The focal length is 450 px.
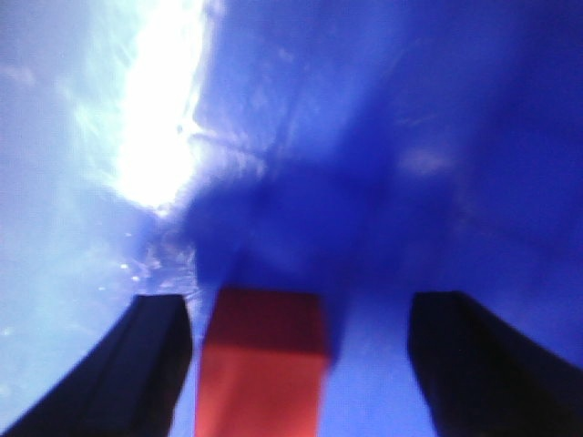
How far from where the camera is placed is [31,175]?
14.7 cm

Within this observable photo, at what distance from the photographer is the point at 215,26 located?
0.455 feet

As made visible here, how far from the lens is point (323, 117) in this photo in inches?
5.83

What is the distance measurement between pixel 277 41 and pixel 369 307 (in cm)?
9.7

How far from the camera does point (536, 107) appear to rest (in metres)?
0.151

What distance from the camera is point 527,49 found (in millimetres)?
146

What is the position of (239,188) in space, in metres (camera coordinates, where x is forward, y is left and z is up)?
(0.152, 0.017, 0.005)

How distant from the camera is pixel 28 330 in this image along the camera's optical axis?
0.157 m

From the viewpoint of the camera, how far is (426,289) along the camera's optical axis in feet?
0.497

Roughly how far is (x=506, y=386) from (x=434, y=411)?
0.023m

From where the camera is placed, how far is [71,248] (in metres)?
0.154

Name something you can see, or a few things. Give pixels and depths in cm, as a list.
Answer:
- red cube (262, 360): 11.6 cm

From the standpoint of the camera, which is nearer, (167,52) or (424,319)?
(424,319)

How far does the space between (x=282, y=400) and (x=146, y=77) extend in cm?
10.3

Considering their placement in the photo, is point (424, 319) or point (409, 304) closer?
point (424, 319)

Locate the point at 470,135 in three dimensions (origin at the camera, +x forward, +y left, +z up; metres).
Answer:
(0.152, -0.061, 0.023)

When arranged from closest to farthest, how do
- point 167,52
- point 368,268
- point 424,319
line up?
point 424,319 < point 167,52 < point 368,268

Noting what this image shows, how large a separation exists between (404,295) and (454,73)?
7.8 cm
